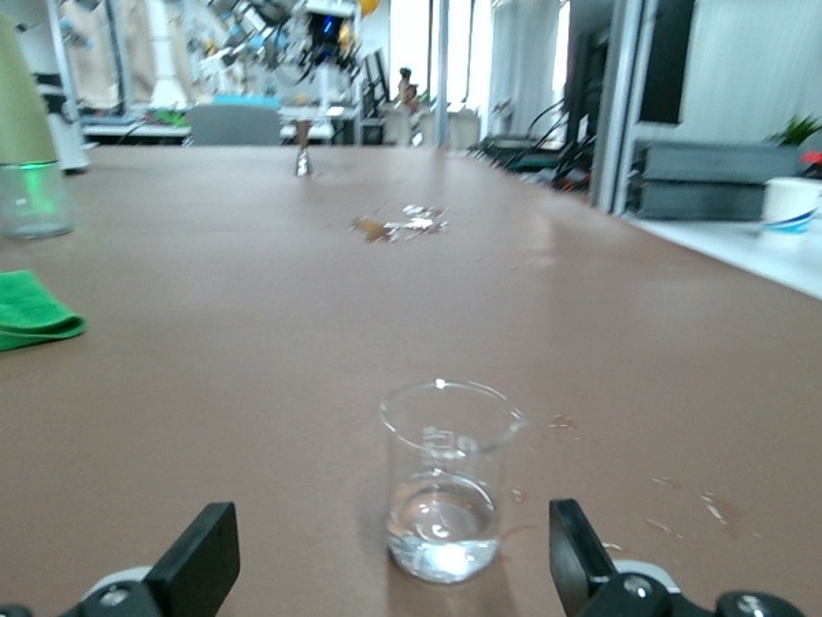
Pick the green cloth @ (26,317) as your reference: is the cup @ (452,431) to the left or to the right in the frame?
right
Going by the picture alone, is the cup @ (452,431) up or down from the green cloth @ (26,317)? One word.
down
